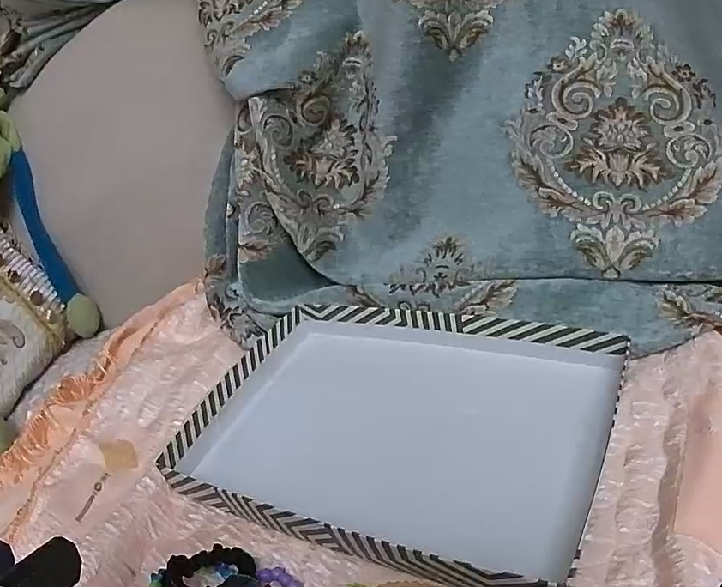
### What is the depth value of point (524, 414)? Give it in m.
~0.376 m

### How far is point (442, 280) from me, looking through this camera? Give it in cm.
~52.9 cm

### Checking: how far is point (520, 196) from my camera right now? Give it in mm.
~491 mm

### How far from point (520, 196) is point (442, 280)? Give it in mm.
~114 mm

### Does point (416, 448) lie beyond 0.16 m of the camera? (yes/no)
yes

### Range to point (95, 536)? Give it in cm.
~34.9 cm

